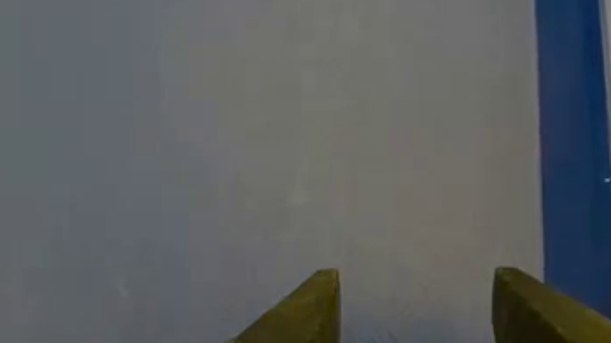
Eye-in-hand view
What's the depth of the surface at (319, 160) in this frame? Give it in centimeters.
16.0 centimetres
What's the depth of the surface at (485, 266) in this frame? Give it in centimeters.
14.6 centimetres
What's the depth of the surface at (450, 191) in this frame? Give it in centimeters.
15.4 centimetres
What's the depth of the surface at (470, 20) in this frame? Give it in centimeters.
17.2 centimetres
What's the depth of the surface at (487, 69) in this frame? Give it in centimeters.
16.6 centimetres
What's the depth of the surface at (23, 6) in this frame? Give it in centimeters.
18.2 centimetres
